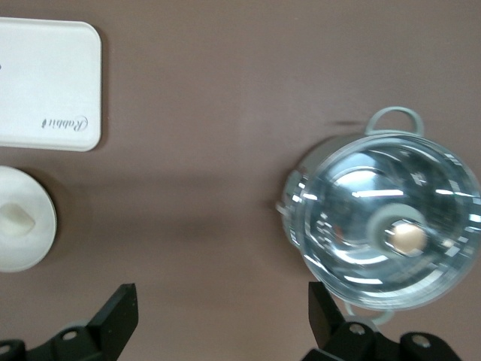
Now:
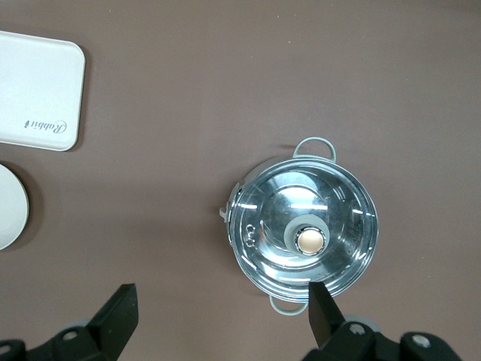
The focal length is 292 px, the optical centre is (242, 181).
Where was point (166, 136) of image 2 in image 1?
[202, 123]
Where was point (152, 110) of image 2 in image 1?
[184, 93]
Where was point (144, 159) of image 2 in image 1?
[179, 152]
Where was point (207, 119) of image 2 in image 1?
[249, 99]
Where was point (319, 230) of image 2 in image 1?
[415, 222]
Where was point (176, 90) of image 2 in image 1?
[210, 67]
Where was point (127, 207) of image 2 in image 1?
[164, 208]
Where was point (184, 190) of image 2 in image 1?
[228, 184]
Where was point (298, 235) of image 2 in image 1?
[389, 231]
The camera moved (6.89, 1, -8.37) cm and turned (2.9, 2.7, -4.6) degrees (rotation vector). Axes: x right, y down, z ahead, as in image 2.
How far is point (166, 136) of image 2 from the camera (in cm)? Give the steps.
Same point in image 1: (202, 123)
Lens distortion: small
With the camera's turn undone = (202, 123) rotated by (-2.9, -2.7, 4.6) degrees = (193, 134)
Parallax in x = 193 − 166 = 27 px
Pixels from centre = 193 − 242 = -49 px
Depth = (focal length × move right − pixels from centre × move ahead) / parallax = (292 × 6.89 − (-49) × (-8.37)) / 27 = (2011.88 − 410.13) / 27 = 1601.75 / 27 = 59.3 cm
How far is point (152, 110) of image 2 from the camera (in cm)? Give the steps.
Same point in image 1: (184, 93)
Lens distortion: small
With the camera's turn undone = (184, 93) rotated by (-2.9, -2.7, 4.6) degrees = (177, 103)
Parallax in x = 177 − 152 = 25 px
Pixels from centre = 177 − 242 = -65 px
Depth = (focal length × move right − pixels from centre × move ahead) / parallax = (292 × 6.89 − (-65) × (-8.37)) / 25 = (2011.88 − 544.05) / 25 = 1467.83 / 25 = 58.7 cm
